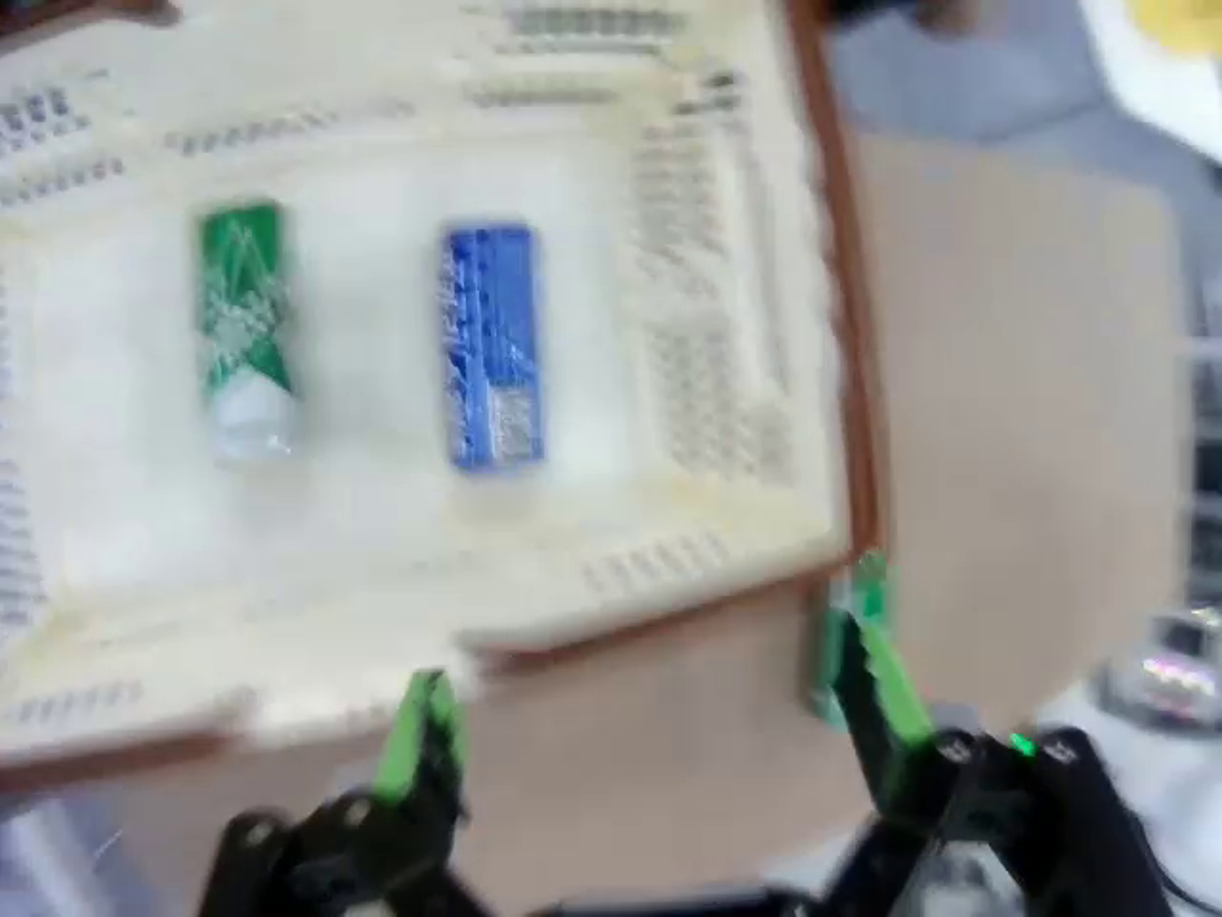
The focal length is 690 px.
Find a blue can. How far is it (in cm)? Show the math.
Pixel: (489, 344)
Edge pixels: (487, 222), (496, 473)
Span in the image = √((496 − 487)² + (473 − 222)²) = 251 px
Physical span ≈ 13.7 cm
Depth = focal length × physical span / span in the image = 690 × 13.7 / 251 = 37.7 cm
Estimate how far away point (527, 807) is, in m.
0.425
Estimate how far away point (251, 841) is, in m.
0.094
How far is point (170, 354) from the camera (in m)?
0.324
